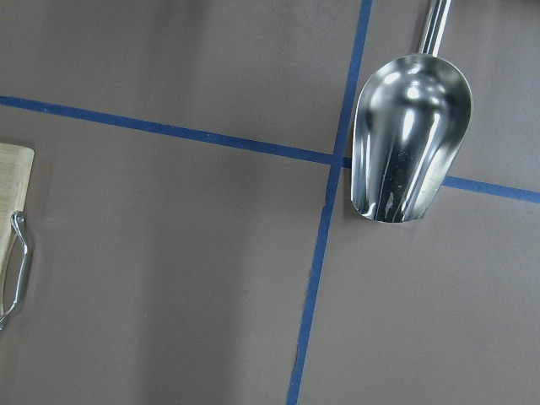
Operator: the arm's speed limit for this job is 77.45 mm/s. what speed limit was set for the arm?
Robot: 77.45 mm/s
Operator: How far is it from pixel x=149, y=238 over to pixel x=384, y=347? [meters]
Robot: 0.245
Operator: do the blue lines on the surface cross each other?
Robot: yes, they cross
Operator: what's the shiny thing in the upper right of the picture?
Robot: it's a metal scoop with its handle pointing toward the top edge.
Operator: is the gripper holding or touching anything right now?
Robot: no gripper can be clearly seen in the photo, and nothing looks like it's being held.
